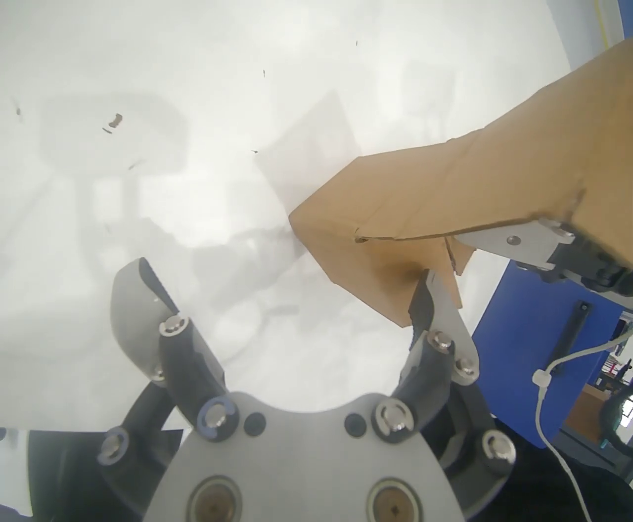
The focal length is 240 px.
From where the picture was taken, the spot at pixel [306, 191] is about 18.1 cm away.
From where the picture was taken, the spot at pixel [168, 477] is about 4.9 cm away.
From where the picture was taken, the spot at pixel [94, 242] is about 13.0 cm away.
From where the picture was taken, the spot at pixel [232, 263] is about 17.1 cm away.
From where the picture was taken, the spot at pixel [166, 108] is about 12.7 cm away.
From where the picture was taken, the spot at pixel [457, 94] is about 22.2 cm away.
